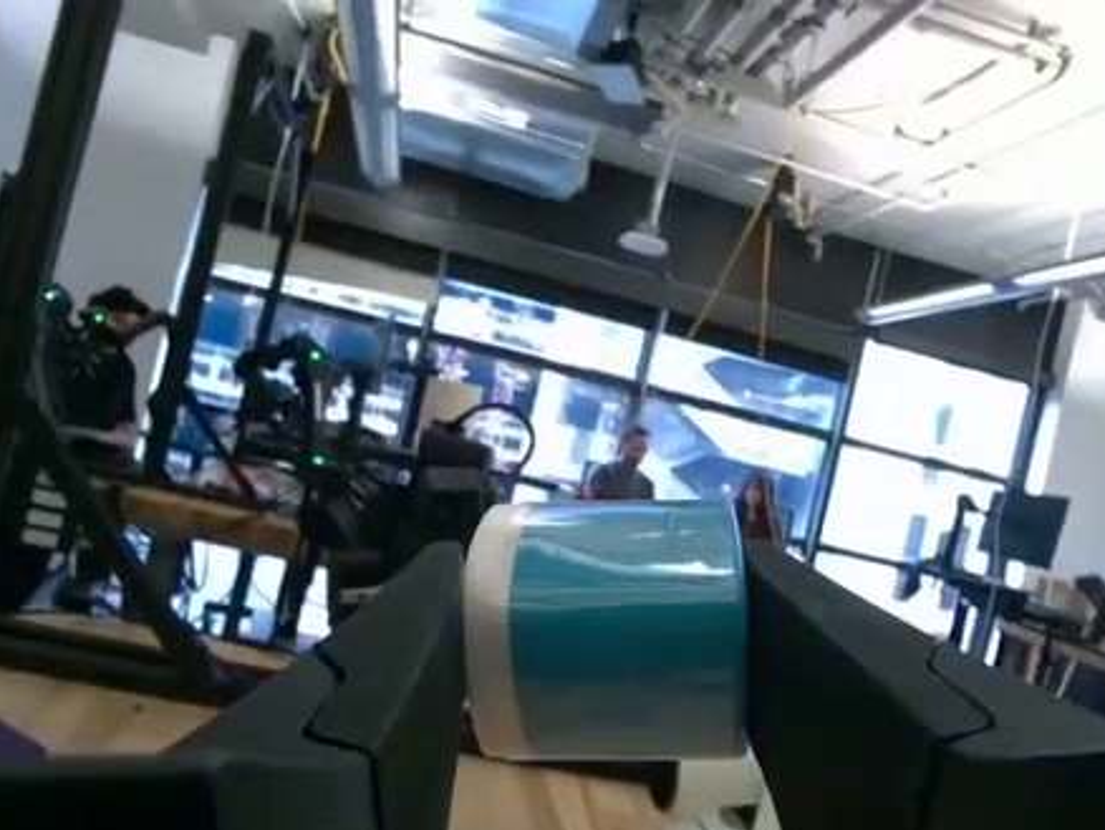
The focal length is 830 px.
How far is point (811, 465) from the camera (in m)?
4.63
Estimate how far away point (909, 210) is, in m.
4.23
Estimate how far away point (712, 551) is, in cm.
10.2
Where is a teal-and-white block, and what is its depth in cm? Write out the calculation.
Location: (604, 631)
Edges: (605, 503), (605, 760)
Span in pixels = 760 - 503 = 257 px
Real span ≈ 3.3 cm
Distance from the camera = focal length * real span / span in pixels = 830 * 3.3 / 257 = 10.7 cm
